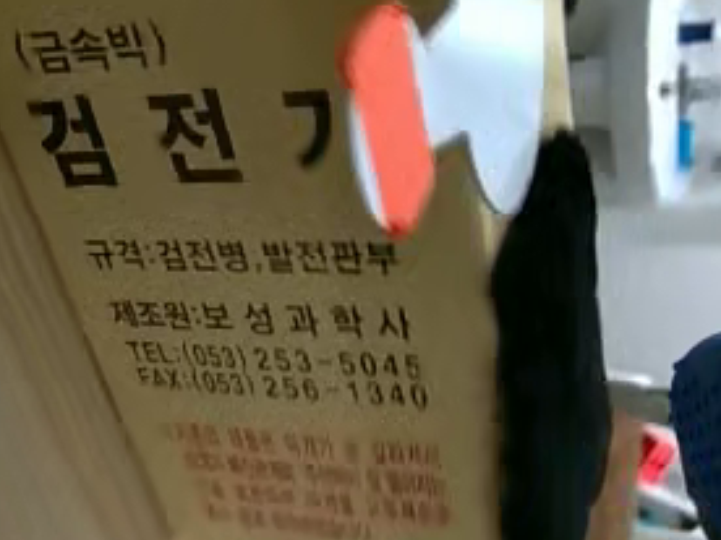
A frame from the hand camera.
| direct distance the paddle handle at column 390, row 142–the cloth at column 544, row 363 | 0.085 meters. |
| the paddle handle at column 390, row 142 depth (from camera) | 0.141 meters. |
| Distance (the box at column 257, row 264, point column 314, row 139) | 0.034 meters. |
